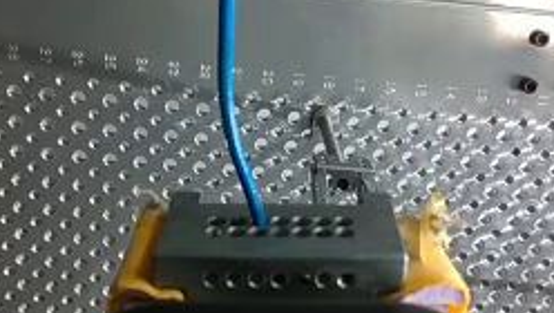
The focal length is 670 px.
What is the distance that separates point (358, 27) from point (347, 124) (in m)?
0.063

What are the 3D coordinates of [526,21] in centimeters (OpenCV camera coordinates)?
(15.6, -8.4, 42.6)

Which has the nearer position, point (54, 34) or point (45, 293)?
point (54, 34)

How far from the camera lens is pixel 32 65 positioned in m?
0.431

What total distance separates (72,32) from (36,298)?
0.638ft

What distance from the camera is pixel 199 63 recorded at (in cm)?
43.1

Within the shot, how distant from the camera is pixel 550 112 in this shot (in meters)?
0.443

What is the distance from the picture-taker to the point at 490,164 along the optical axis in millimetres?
454

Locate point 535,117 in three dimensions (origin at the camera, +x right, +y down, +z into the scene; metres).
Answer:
(0.170, -0.026, 0.444)

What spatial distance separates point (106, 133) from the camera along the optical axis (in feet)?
1.454

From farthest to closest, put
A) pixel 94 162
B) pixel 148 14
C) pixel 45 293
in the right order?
pixel 45 293, pixel 94 162, pixel 148 14

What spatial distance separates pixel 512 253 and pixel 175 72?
0.267 meters

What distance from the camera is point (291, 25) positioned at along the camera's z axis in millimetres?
424

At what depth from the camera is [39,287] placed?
0.476 m

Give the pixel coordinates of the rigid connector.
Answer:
(275, 238)

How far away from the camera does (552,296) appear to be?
0.487m

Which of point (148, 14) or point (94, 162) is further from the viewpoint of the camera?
point (94, 162)

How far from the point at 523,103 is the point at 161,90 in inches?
9.30
